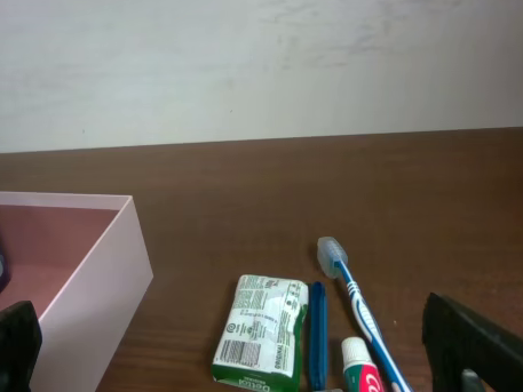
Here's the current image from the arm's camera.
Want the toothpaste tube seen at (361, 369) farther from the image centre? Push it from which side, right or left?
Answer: left
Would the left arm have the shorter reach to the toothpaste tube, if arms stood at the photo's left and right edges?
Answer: no
